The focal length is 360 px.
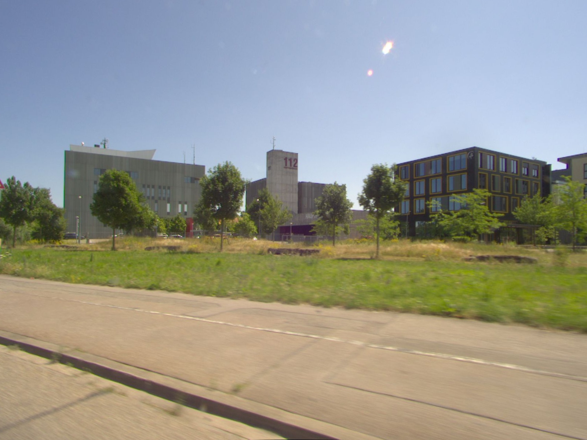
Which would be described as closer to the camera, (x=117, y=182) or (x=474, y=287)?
(x=474, y=287)

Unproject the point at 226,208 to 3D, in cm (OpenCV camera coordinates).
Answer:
(-489, -84, 2645)

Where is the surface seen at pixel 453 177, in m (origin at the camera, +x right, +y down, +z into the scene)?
(28.07, -7.15, 63.07)

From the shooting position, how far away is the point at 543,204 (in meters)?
46.3

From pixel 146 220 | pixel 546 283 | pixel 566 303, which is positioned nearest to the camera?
pixel 566 303

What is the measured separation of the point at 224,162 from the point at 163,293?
62.5 feet

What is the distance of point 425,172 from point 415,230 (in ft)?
35.3

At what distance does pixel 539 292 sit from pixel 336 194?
29.3 metres

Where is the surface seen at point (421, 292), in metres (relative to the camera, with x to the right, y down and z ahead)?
(2.79, 1.51, 7.76)

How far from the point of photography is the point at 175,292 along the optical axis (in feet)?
28.6

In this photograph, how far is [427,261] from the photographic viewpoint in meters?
19.6

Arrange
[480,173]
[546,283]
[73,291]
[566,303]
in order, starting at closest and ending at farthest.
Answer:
[566,303], [73,291], [546,283], [480,173]

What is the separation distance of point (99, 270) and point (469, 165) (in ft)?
201

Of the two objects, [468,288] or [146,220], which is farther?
[146,220]

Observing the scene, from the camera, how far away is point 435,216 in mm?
57482

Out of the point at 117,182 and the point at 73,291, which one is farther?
the point at 117,182

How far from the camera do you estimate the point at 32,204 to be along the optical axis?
3771cm

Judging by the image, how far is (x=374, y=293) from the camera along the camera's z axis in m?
7.77

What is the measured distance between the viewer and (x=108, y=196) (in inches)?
1236

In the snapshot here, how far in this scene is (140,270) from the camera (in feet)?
41.5

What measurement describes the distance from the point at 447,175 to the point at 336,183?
113ft

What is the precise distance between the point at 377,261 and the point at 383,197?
14.6 feet

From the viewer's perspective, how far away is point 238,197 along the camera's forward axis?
2718 cm
